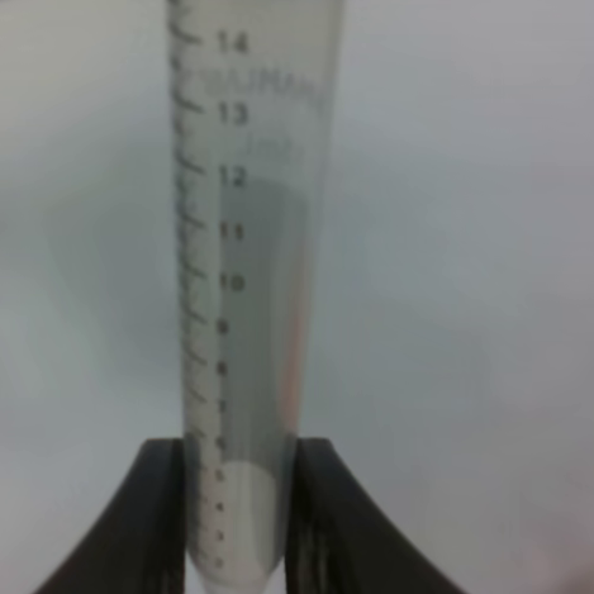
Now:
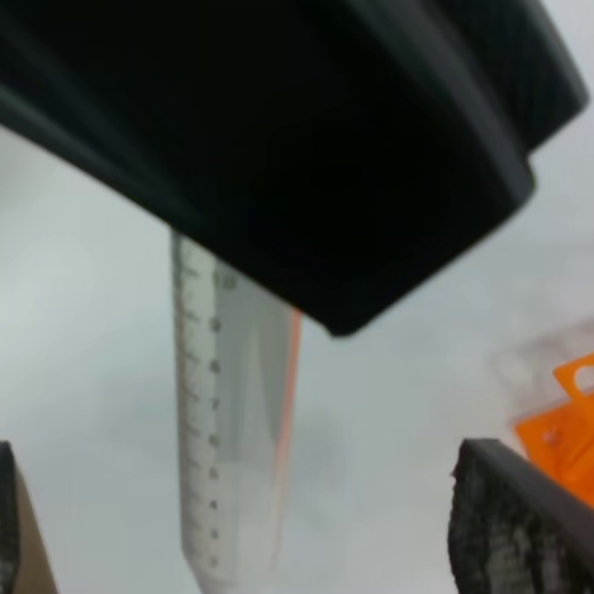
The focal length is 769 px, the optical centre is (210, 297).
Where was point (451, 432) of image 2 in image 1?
out of view
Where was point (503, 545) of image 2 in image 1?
on the gripper
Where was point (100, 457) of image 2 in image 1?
out of view
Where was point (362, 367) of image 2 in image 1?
out of view
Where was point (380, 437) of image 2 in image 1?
out of view
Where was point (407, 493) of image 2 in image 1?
out of view
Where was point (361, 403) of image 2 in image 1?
out of view
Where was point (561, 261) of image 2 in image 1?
out of view
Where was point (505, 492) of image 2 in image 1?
on the gripper
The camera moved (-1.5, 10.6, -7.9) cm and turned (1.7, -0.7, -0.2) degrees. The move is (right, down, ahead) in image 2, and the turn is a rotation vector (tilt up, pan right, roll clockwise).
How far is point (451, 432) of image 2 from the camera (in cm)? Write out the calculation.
Match in image 1: out of view, so can't triangulate
Depth ≈ 36.4 cm
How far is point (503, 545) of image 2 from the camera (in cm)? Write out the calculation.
Match in image 1: it moves with the camera, so can't triangulate
Depth ≈ 10.1 cm
